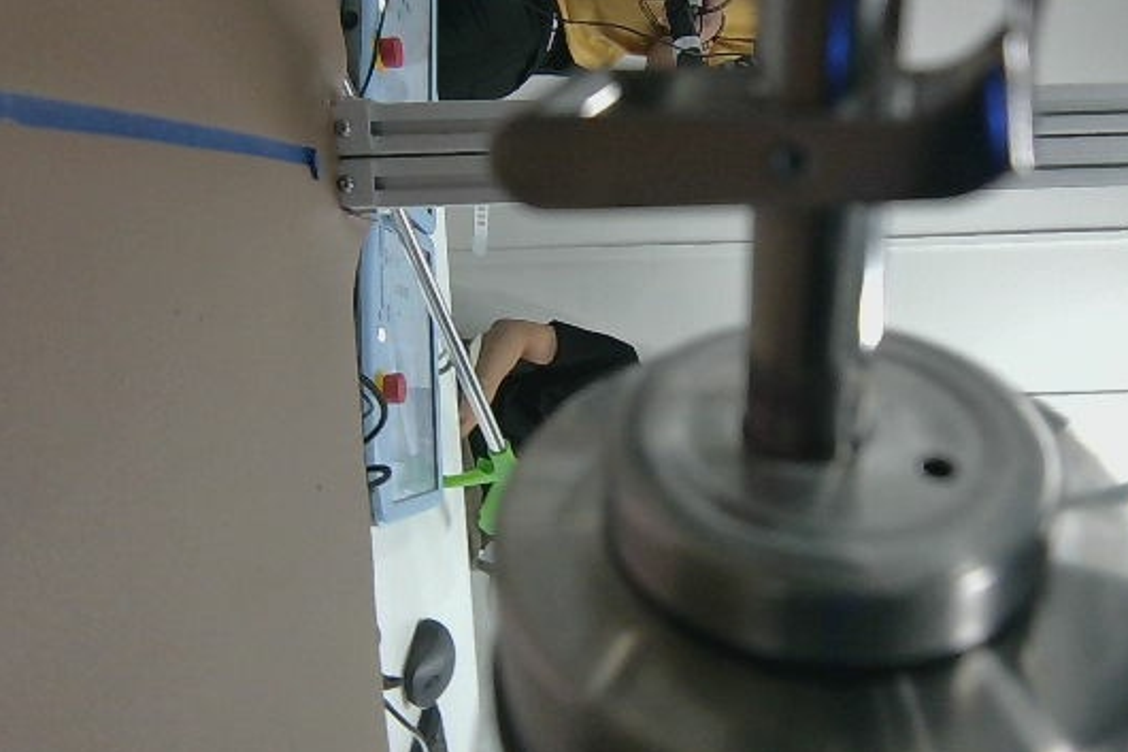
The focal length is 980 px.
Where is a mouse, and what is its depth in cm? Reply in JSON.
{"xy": [428, 667], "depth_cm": 106.5}
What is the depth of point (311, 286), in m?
0.55
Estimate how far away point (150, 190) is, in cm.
39.1
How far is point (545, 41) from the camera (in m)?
1.58
